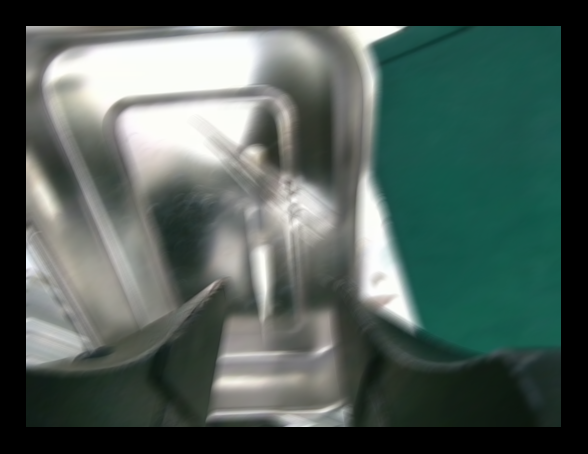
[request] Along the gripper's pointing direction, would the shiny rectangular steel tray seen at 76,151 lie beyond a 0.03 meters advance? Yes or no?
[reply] yes
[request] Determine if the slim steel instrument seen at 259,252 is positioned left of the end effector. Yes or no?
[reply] yes
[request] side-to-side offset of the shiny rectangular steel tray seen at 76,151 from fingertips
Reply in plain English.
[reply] 0.110 meters to the left to line up with the shiny rectangular steel tray seen at 76,151.
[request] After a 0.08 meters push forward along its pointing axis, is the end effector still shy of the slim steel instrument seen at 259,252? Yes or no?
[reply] no
